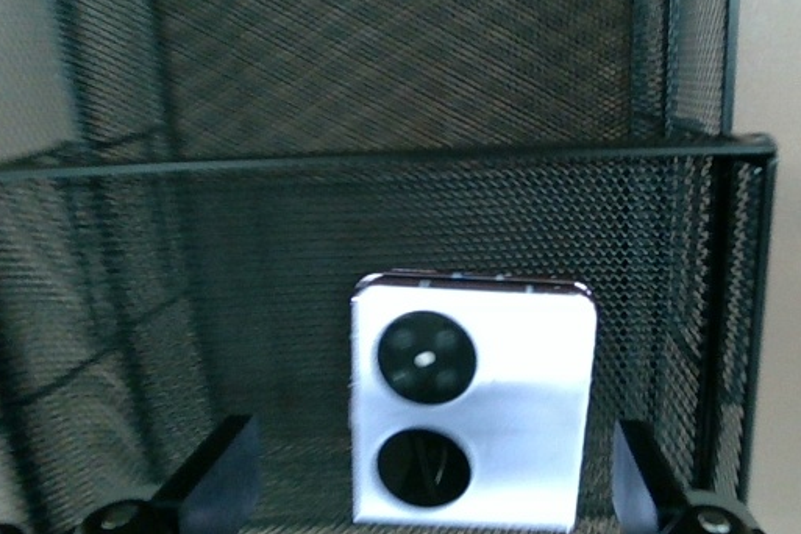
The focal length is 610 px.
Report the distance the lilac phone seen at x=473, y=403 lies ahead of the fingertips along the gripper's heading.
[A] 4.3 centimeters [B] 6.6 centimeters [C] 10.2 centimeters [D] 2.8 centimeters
D
